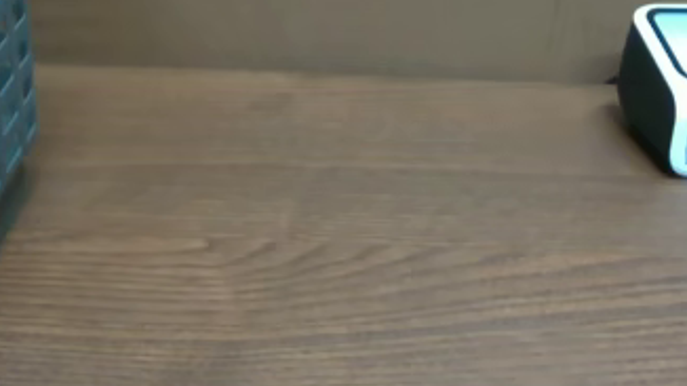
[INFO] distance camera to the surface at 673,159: 466 mm
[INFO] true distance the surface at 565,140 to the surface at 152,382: 351 mm
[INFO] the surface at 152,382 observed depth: 312 mm
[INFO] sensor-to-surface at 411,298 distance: 365 mm
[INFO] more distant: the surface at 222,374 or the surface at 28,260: the surface at 28,260
